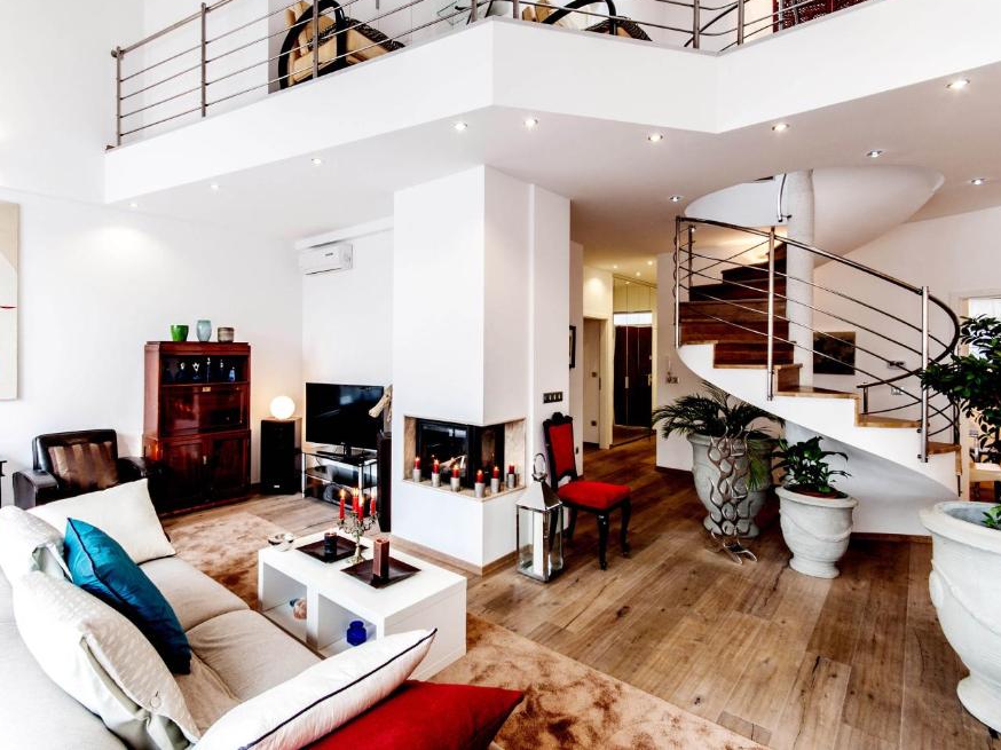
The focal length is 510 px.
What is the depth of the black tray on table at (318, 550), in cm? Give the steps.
Endpoints: (297, 550), (355, 542)
Physical span ≈ 32.7 cm
Span in the image = √((355 − 297)² + (550 − 542)²) = 59 px
Distance from the camera = focal length × physical span / span in the image = 510 × 32.7 / 59 = 282.7 cm
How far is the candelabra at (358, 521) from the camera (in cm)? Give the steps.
Endpoints: (355, 488), (358, 562)
Physical span ≈ 38.6 cm
Span in the image = √((358 − 355)² + (562 − 488)²) = 74 px
Distance from the camera = focal length × physical span / span in the image = 510 × 38.6 / 74 = 266.0 cm
